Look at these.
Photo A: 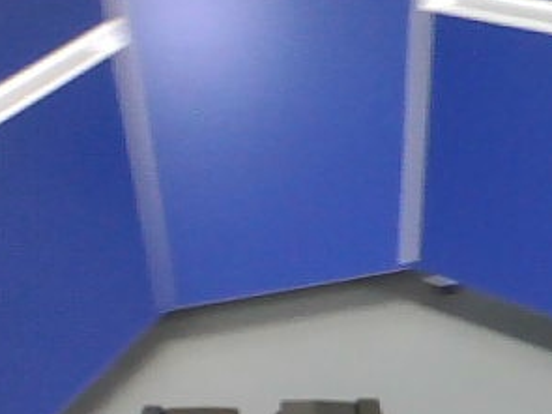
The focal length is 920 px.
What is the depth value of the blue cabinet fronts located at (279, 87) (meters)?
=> 1.15
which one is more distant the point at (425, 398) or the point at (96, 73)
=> point at (425, 398)
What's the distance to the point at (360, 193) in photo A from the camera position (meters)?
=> 1.28
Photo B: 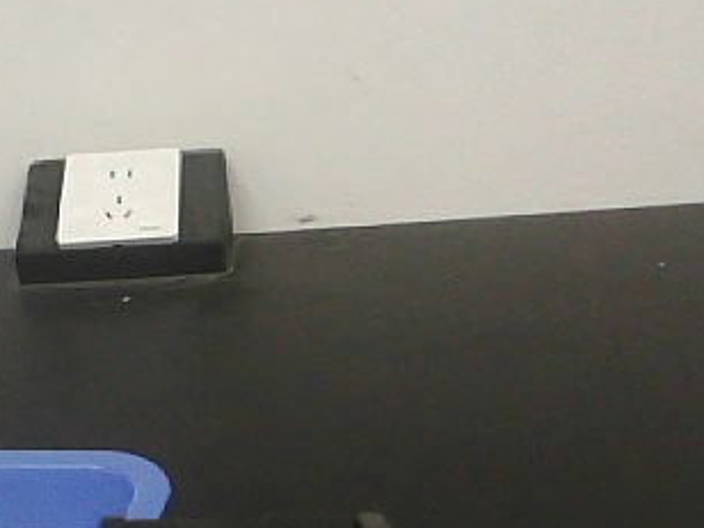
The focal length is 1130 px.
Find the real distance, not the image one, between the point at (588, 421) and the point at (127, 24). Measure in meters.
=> 0.46
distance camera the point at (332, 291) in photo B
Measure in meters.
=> 0.73
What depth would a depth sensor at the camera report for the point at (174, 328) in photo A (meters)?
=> 1.41
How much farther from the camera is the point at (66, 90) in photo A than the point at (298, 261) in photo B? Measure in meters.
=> 0.24
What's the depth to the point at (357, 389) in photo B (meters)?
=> 0.59
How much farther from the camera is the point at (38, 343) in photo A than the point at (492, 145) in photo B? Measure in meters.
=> 0.24
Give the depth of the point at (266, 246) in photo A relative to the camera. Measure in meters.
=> 1.30
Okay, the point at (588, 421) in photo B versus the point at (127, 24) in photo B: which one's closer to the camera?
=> point at (588, 421) in photo B
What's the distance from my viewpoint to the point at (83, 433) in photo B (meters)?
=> 0.56
